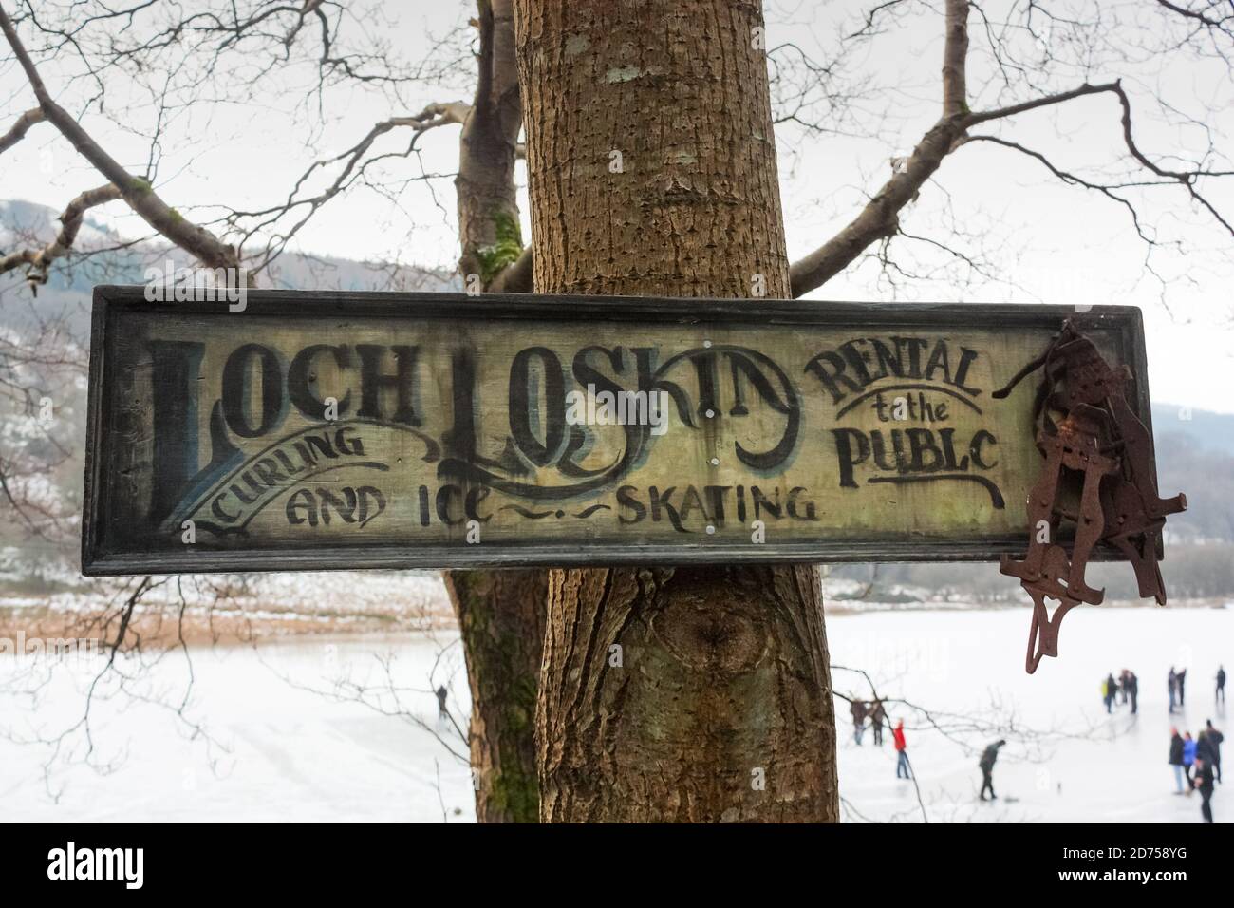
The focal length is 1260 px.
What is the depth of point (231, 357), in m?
1.159
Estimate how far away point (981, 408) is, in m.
1.251
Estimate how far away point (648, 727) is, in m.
1.148
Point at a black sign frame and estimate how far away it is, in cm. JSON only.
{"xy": [563, 308], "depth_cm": 119.1}
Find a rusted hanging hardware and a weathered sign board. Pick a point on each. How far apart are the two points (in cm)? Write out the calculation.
Rusted hanging hardware: at (1085, 484), depth ≈ 121.3 cm
Weathered sign board: at (556, 427), depth ≈ 118.5 cm
Gap across the image ≈ 50.9 cm
Depth gap = 121.3 - 118.5 = 2.8 cm
Straight-line distance = √(gap across the image² + depth gap²) = √(50.9² + 2.8²) = 51.0 cm
